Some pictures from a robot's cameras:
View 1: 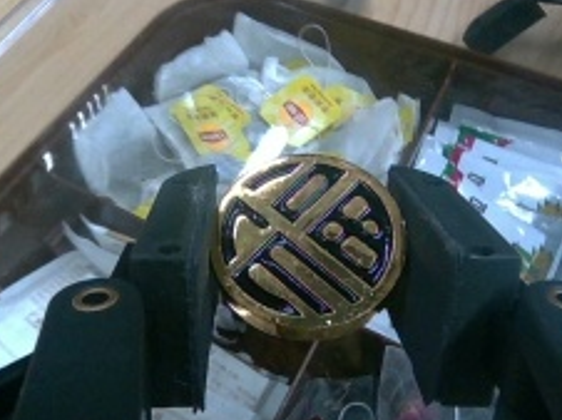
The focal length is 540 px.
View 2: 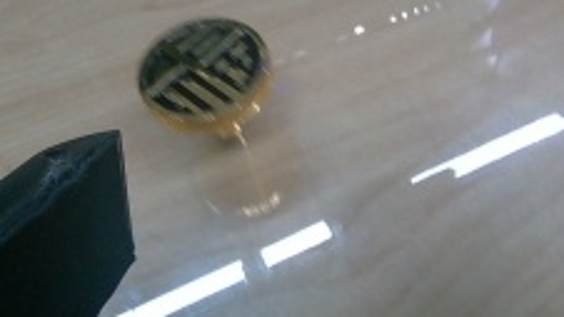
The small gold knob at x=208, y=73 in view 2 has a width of 3.2 centimetres.
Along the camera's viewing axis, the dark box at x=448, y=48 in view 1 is 22.7 centimetres out.
